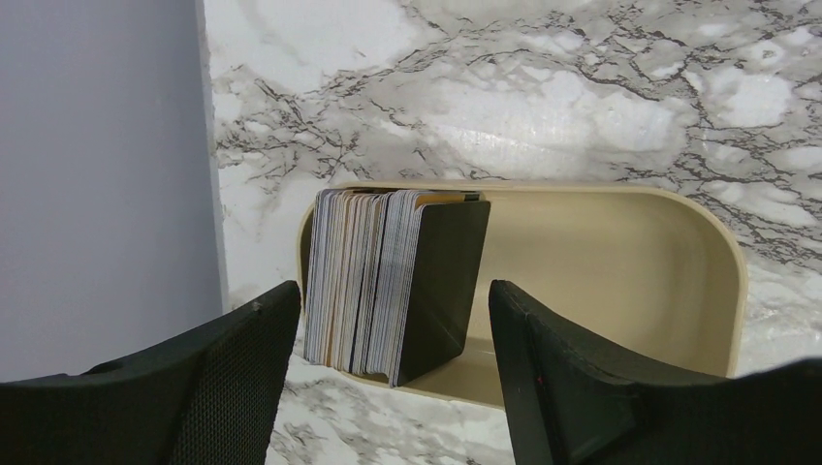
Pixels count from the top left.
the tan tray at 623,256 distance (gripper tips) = 115 mm
